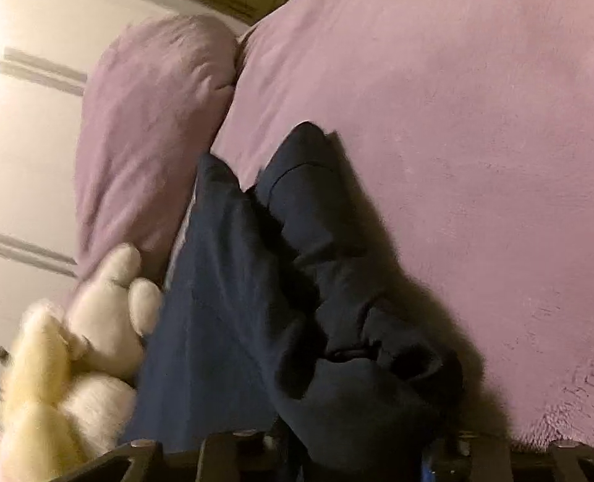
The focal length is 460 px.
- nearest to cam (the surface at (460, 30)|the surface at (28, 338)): surface at (460, 30)
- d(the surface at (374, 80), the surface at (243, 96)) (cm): 36
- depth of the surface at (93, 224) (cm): 73
